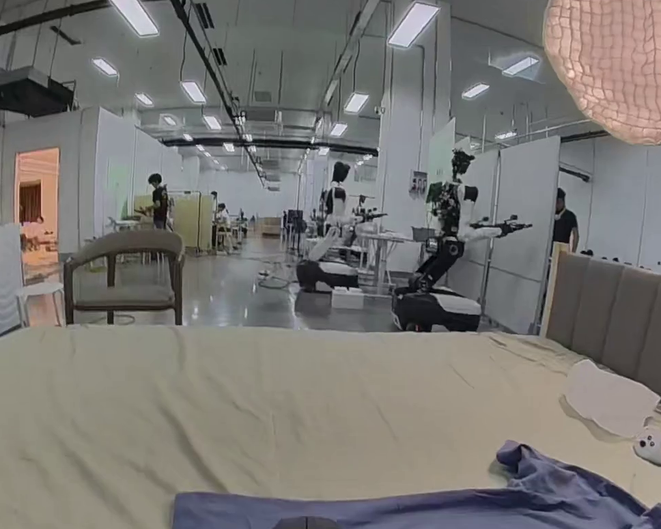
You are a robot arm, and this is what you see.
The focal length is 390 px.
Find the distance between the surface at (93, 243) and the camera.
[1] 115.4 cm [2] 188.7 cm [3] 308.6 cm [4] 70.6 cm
[2]
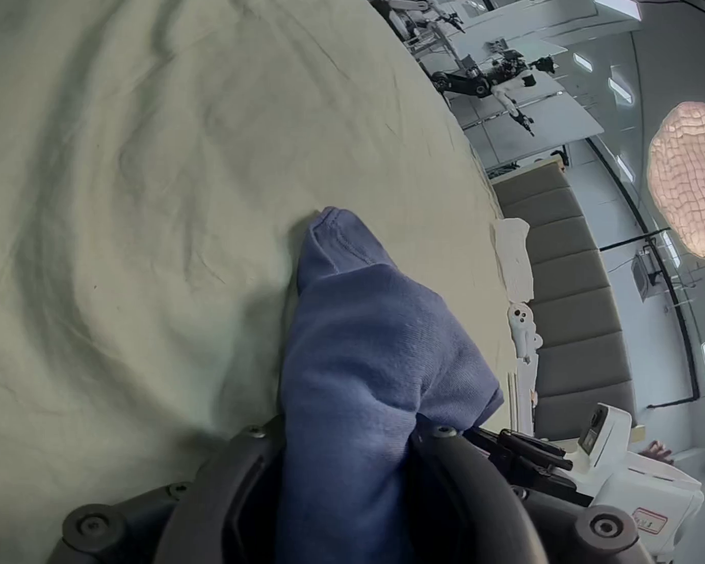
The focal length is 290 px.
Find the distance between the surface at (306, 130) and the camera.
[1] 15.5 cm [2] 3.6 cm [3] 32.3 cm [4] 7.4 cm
[1]
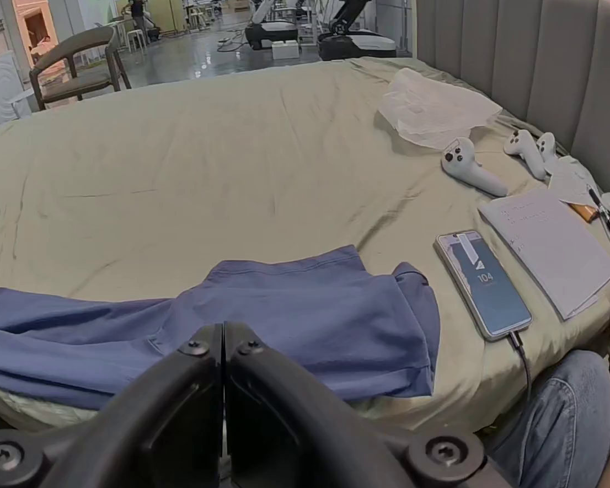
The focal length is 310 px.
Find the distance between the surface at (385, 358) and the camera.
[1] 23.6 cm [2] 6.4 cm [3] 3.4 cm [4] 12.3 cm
[1]
